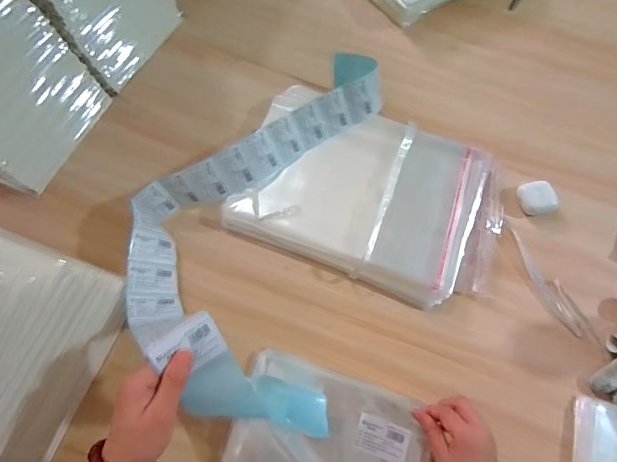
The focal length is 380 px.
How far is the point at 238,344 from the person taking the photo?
18.98 inches

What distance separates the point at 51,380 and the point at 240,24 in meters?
0.608

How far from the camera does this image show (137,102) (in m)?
0.634

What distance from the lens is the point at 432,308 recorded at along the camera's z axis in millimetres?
493

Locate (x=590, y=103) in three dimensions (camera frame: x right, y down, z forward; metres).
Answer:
(0.465, -0.209, 0.627)

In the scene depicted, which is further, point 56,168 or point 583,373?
point 56,168

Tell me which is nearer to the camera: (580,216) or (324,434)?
(324,434)

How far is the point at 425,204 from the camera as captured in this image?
52.7cm

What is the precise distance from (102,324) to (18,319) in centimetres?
11.1

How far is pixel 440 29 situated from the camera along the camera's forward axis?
0.691 meters

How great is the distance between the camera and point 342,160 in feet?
1.835

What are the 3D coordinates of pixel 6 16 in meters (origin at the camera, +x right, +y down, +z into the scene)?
(-0.355, -0.252, 0.464)

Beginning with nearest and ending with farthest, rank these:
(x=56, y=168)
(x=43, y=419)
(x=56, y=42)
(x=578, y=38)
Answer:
(x=43, y=419) < (x=56, y=42) < (x=56, y=168) < (x=578, y=38)

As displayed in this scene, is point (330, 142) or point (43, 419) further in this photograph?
point (330, 142)

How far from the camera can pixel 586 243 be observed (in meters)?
0.524

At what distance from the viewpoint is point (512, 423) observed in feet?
1.458

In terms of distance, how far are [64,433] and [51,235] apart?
267mm

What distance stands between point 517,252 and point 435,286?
0.454 ft

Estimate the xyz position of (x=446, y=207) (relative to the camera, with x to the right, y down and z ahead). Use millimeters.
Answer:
(191, -32, 526)

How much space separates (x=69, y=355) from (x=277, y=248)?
0.275 meters

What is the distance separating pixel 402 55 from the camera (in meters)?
0.673

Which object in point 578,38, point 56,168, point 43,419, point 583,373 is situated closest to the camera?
point 43,419

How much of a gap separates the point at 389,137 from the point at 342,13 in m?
0.284
